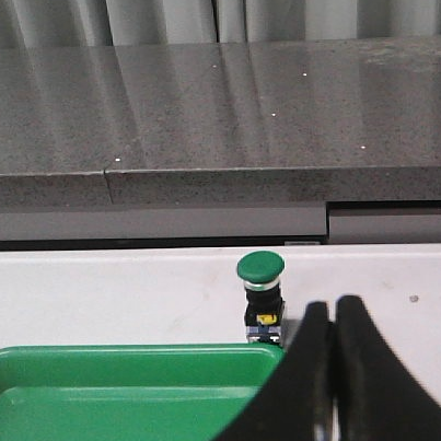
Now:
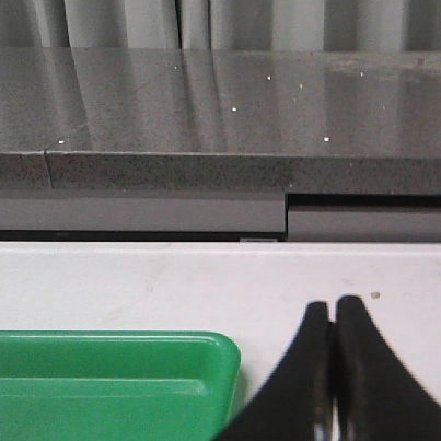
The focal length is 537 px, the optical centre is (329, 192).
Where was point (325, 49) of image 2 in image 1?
[359, 36]
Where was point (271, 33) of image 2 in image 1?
[305, 21]
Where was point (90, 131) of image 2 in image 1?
[142, 147]
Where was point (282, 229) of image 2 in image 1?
[324, 232]
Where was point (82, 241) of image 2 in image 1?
[141, 248]
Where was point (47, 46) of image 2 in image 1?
[92, 45]
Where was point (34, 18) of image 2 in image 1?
[78, 18]
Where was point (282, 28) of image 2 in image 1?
[316, 16]
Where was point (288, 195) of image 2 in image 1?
[328, 203]
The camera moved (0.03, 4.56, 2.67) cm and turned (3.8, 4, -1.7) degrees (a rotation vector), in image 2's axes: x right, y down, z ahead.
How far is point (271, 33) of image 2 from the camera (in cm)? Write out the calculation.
In image 1: (305, 21)
Lens distortion: small
Without the rotation = (305, 21) rotated by (-3.8, -4, 1.7) degrees = (273, 58)
Disparity in y = 58 - 33 = 25 px
Pixels from centre = 58 - 192 = -134 px
Depth = (focal length × move down - pixels from centre × move ahead) / disparity = (537 × 4.56 - (-134) × 2.67) / 25 = (2448.72 - (-357.78)) / 25 = 2806.5 / 25 = 112.3 cm
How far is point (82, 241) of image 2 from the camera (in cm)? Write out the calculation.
In image 1: (141, 248)
Lens distortion: small
Without the rotation = (141, 248) rotated by (-3.8, -4, 1.7) degrees = (94, 280)
Disparity in y = 280 - 241 = 39 px
Pixels from centre = 280 - 192 = 88 px
Depth = (focal length × move down - pixels from centre × move ahead) / disparity = (537 × 4.56 - 88 × 2.67) / 39 = (2448.72 - 234.96) / 39 = 2213.76 / 39 = 56.8 cm
